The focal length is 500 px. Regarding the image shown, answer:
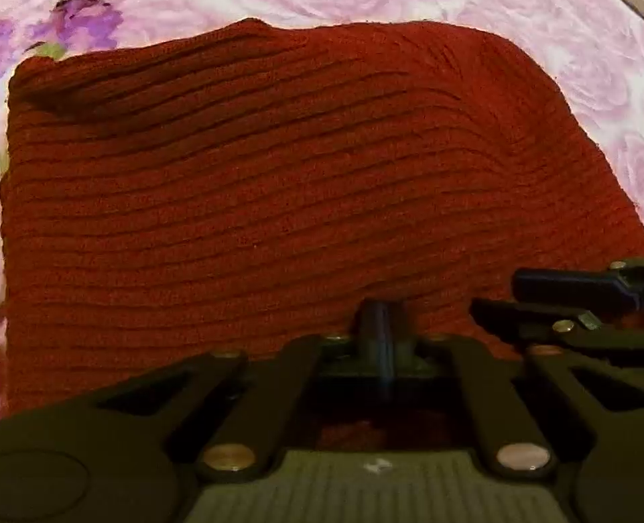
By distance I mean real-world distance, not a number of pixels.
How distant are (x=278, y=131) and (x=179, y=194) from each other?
0.125 ft

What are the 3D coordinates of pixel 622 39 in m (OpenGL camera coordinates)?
(0.317, 0.230, -0.420)

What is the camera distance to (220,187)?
0.155 metres

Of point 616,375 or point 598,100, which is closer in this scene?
point 616,375

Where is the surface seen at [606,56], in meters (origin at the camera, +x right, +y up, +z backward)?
(0.272, 0.192, -0.392)

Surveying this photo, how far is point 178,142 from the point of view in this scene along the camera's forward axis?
153 mm

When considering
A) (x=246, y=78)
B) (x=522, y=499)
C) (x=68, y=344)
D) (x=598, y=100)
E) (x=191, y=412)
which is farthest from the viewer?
(x=598, y=100)

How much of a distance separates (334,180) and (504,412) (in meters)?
0.105

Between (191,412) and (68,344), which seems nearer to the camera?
(191,412)

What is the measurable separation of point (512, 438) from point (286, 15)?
293mm

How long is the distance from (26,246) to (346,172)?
0.110 meters

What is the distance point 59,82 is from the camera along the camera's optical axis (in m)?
0.146

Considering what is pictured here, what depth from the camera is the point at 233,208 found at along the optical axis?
0.155 m

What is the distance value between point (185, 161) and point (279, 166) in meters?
0.031

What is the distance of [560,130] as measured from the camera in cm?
22.3

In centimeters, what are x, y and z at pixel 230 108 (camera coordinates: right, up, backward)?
(-3.1, 4.9, -15.5)

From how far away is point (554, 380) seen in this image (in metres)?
0.076

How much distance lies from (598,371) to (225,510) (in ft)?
0.214

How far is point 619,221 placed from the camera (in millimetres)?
219

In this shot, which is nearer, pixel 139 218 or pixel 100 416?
pixel 100 416

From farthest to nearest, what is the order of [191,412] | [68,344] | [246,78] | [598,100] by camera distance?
[598,100]
[246,78]
[68,344]
[191,412]

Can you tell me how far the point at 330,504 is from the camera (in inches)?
2.24

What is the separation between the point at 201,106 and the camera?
15.3 centimetres
